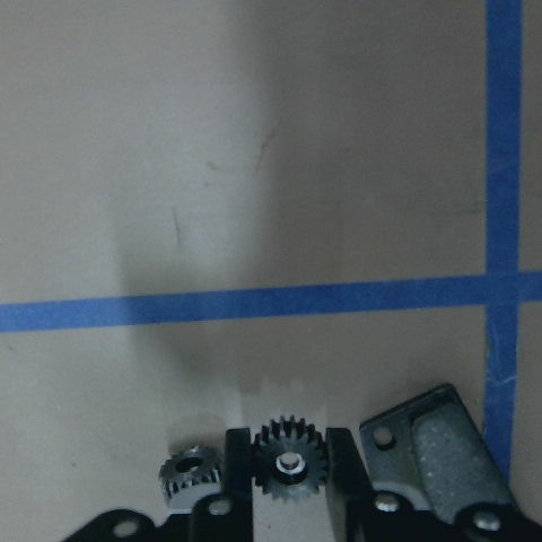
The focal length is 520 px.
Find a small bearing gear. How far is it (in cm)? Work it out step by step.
Pixel: (290, 460)
Opposite edges: (290, 417), (290, 499)
Size in the image = 499 − 417 = 82 px
Physical size ≈ 2.3 cm
Depth = focal length × physical size ÷ size in the image = 520 × 2.3 ÷ 82 = 14.6 cm
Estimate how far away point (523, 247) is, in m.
0.162
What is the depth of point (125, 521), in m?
0.109
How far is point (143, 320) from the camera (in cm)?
17.2
